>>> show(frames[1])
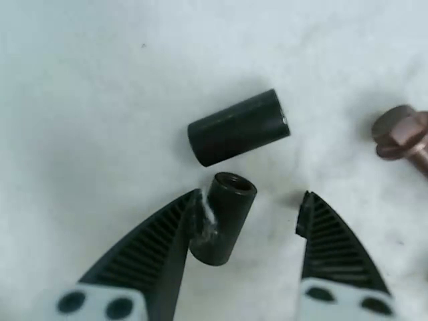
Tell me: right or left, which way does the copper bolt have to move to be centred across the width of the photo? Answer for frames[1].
left
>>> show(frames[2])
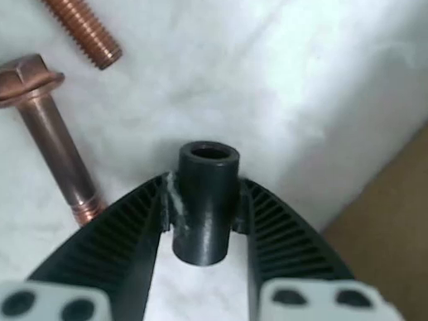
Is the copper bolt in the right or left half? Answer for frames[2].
left
